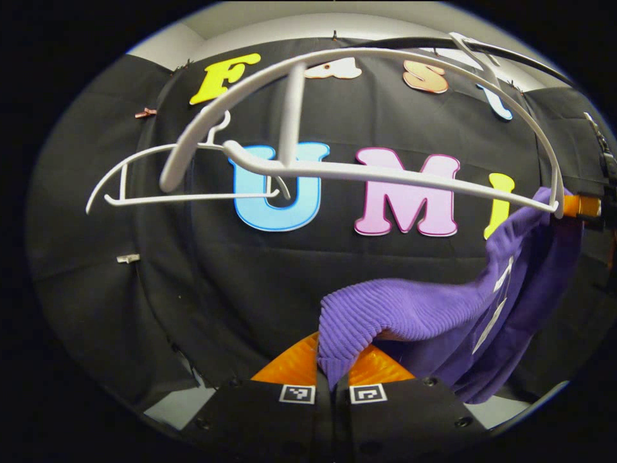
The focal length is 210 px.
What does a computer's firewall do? It filters network traffic to block unwanted connections.
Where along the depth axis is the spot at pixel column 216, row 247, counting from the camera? 64.6 cm.
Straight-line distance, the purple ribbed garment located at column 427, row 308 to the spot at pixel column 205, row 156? 75.2 cm.
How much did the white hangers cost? Can't tell from the photo.
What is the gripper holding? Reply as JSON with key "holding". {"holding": "purple ribbed fabric"}
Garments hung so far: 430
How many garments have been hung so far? So far, 430 garments have been hung.
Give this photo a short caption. Robot gripper with clothes hangers and colourful letters
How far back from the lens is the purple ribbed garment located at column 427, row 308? 10.4 cm.
